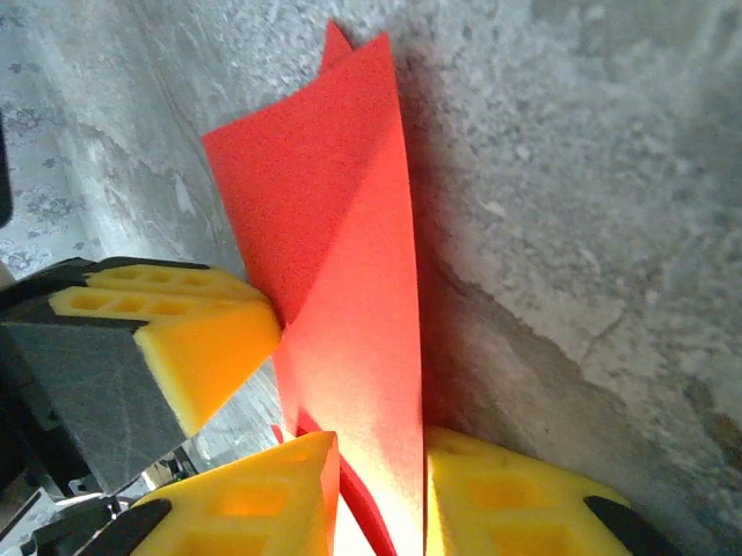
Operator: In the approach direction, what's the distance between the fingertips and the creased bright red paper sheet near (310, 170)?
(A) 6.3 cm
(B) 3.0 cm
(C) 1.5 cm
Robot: (B) 3.0 cm
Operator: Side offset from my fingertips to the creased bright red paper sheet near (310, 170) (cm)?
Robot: Left 1.5 cm.
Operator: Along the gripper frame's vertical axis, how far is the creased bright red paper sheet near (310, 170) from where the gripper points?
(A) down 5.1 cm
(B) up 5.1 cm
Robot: (B) up 5.1 cm
